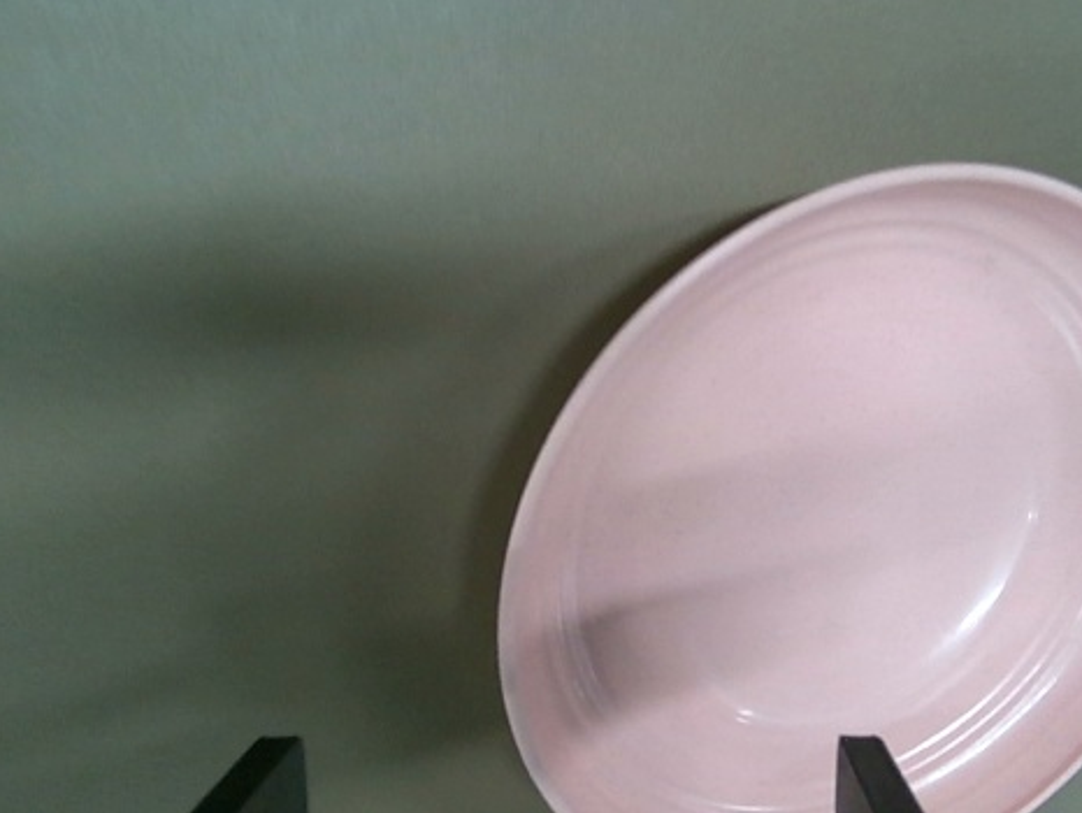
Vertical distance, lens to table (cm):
18.9
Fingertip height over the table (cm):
5.6
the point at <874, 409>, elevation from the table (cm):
0.0
